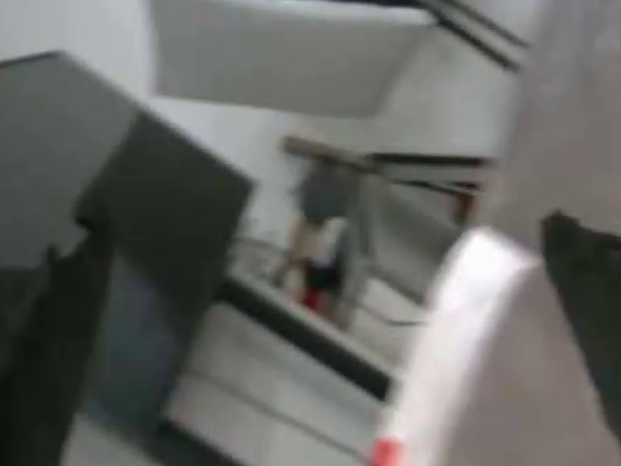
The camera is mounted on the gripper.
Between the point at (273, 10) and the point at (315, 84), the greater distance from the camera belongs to the point at (315, 84).
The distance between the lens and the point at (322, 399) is 4.8 ft.
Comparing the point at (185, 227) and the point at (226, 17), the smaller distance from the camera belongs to the point at (185, 227).
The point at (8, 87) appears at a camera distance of 4.0 ft.
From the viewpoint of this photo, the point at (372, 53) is 5.5 ft away.
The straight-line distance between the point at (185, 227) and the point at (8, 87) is 1.3 ft.
